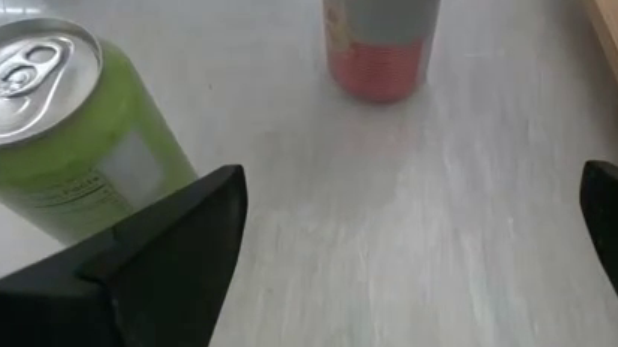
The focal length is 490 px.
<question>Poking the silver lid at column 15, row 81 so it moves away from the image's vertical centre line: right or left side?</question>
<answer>Right</answer>
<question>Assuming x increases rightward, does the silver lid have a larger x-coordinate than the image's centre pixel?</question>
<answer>No</answer>
